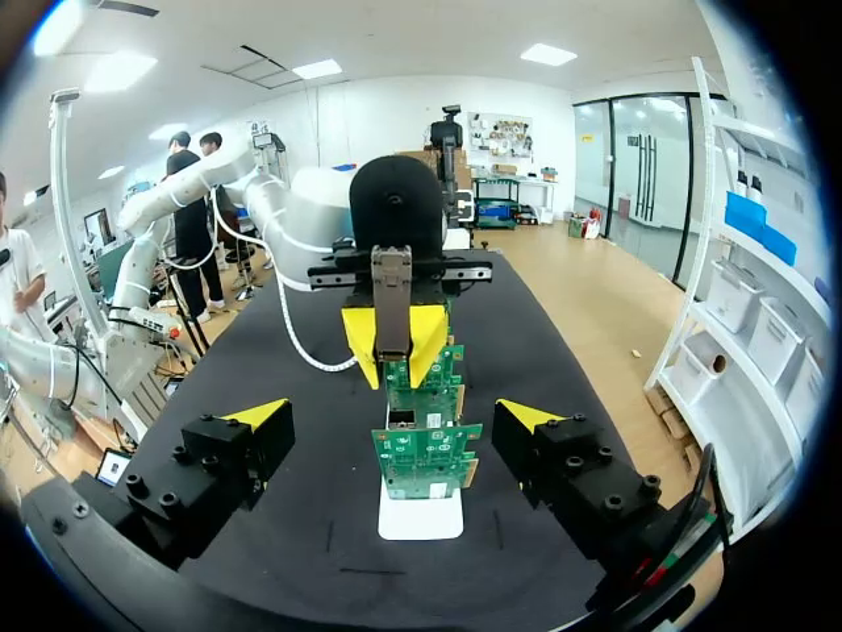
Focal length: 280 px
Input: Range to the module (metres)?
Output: approx. 0.104 metres
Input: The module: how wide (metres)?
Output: approx. 0.013 metres
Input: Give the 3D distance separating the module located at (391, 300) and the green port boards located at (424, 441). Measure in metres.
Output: approx. 0.098 metres
